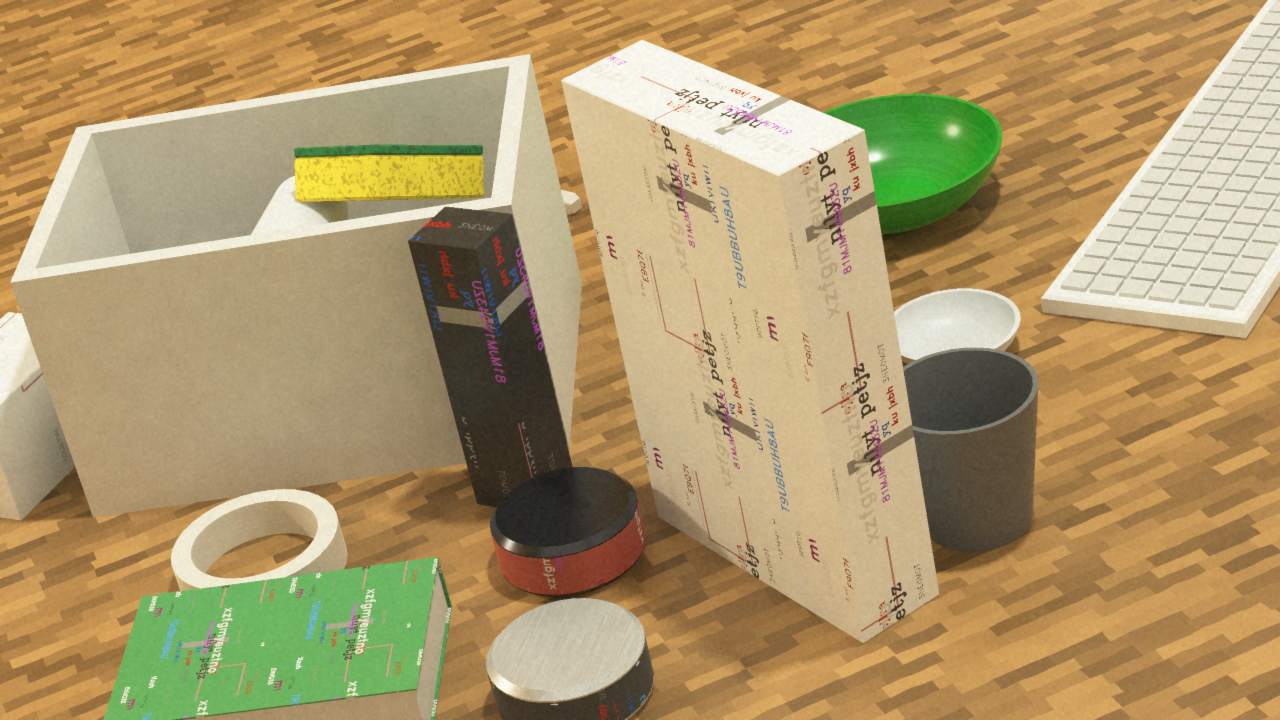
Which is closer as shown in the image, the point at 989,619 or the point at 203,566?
the point at 989,619

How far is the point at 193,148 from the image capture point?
1785 millimetres

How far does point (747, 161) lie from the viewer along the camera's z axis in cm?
133.3

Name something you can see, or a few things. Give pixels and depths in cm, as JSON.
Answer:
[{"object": "can", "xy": [571, 663], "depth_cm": 143.5}, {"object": "cup", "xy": [979, 461], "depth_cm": 146.8}]

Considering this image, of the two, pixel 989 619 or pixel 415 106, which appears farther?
pixel 415 106

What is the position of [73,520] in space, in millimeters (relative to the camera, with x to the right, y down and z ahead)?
(-350, 99, 1710)

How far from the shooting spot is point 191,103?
2.210 metres

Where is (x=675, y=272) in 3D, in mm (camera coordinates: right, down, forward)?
(19, -46, 1443)

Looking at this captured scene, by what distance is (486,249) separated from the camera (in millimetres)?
1534

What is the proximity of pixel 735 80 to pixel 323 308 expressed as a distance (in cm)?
33.9

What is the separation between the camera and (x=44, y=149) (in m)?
2.187

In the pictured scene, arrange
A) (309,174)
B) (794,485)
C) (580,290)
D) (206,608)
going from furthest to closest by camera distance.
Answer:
(580,290) → (309,174) → (206,608) → (794,485)

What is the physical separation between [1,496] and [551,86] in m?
0.592

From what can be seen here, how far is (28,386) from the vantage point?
1.716m

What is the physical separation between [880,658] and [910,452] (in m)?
0.110

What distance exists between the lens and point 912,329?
1.700 m

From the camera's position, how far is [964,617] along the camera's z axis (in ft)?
4.802

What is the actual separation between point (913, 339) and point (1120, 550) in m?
0.255
